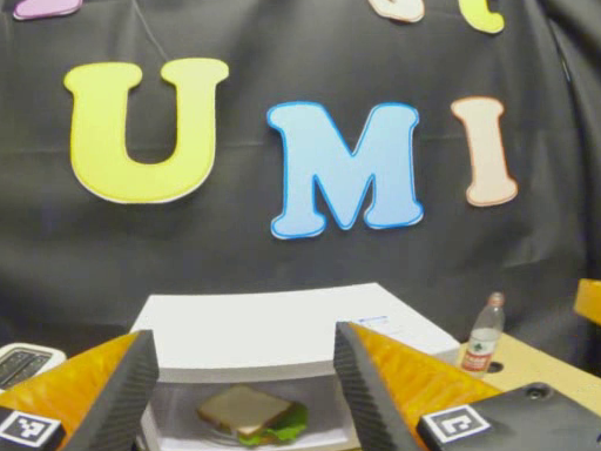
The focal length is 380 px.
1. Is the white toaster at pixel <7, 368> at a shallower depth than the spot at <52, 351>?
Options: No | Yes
Yes
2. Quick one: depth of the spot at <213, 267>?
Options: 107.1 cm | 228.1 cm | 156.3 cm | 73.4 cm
73.4 cm
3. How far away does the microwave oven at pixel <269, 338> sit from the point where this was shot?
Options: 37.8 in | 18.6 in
18.6 in
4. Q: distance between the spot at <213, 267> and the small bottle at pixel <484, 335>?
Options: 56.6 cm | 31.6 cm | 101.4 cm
56.6 cm
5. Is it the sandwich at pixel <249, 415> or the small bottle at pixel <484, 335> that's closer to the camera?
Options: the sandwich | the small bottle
the sandwich
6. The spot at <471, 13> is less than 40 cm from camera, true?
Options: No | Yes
No
